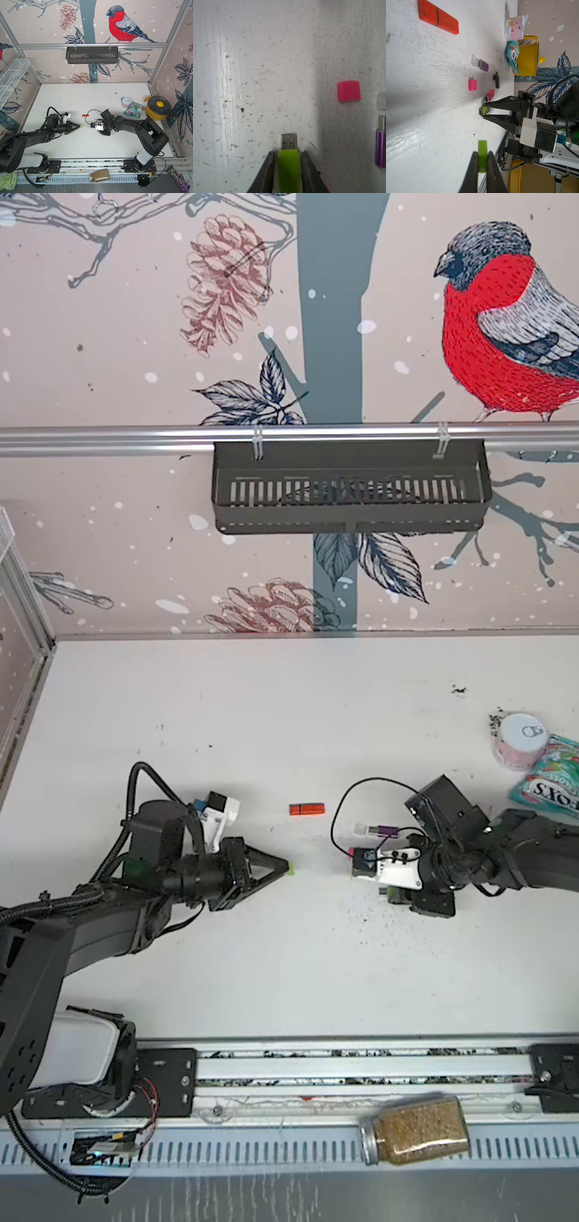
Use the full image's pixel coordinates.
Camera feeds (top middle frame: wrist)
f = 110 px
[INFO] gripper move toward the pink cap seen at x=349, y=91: right by 54 millimetres, then up by 47 millimetres, then forward by 27 millimetres
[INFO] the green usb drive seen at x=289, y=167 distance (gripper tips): 7 millimetres
